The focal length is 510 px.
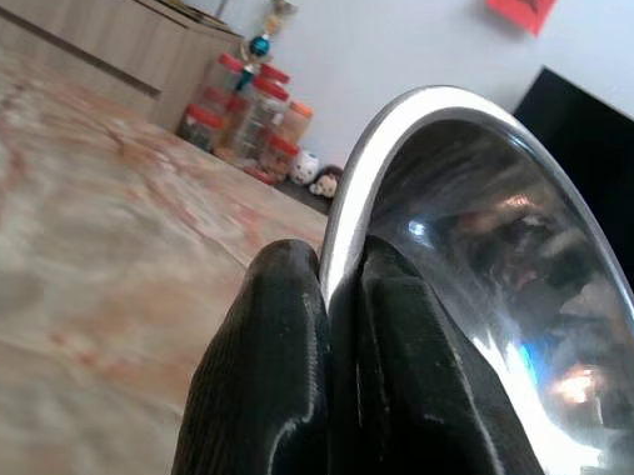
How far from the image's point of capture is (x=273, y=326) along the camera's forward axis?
2.52 inches

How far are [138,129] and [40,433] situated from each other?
606mm

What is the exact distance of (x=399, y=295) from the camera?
74 mm

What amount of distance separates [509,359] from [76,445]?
0.704 ft

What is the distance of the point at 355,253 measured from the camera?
88 millimetres

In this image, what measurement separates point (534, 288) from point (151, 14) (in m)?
1.076

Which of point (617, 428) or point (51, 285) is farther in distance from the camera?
point (51, 285)

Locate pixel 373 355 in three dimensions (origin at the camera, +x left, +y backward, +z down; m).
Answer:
(-0.007, -0.069, 0.016)

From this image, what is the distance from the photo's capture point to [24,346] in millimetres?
296

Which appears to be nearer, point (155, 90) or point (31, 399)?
point (31, 399)

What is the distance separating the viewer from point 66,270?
0.381 metres

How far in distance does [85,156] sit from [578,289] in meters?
0.546

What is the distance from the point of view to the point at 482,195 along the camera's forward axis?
0.174 metres

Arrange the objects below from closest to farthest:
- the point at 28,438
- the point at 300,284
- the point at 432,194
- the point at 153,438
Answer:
the point at 300,284 → the point at 432,194 → the point at 28,438 → the point at 153,438

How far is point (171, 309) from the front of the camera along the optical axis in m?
0.409

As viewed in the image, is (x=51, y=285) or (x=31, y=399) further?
(x=51, y=285)

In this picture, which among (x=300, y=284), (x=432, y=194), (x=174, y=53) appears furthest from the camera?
(x=174, y=53)

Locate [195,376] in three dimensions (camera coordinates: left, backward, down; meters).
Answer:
(0.017, -0.069, 0.019)

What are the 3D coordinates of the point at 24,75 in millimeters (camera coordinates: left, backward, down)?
(435, -726, -241)

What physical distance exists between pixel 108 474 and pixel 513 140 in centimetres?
24.2

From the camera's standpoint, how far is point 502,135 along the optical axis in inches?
6.28

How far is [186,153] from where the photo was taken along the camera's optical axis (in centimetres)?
80.4

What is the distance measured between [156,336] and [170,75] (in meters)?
0.875
